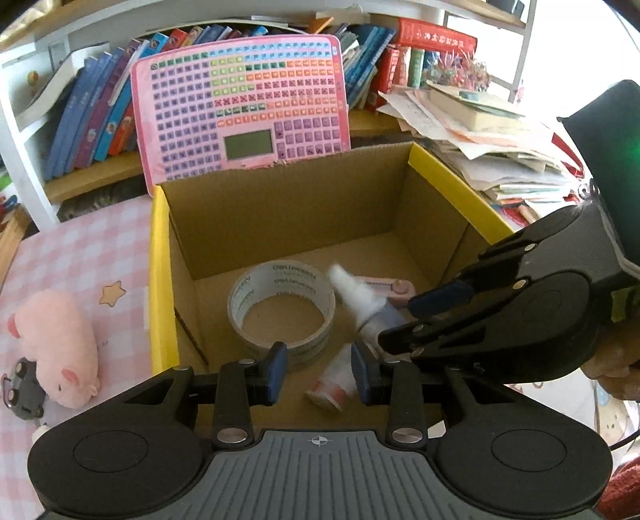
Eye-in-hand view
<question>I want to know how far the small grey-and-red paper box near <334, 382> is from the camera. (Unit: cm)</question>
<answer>20 centimetres</answer>
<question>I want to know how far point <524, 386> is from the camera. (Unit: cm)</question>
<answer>23 centimetres</answer>
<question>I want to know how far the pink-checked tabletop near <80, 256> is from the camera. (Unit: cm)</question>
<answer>31 centimetres</answer>
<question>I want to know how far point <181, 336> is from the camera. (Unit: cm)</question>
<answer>17 centimetres</answer>
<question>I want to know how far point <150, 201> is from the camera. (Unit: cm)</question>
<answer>38 centimetres</answer>
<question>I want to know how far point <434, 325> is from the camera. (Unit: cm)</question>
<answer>15 centimetres</answer>
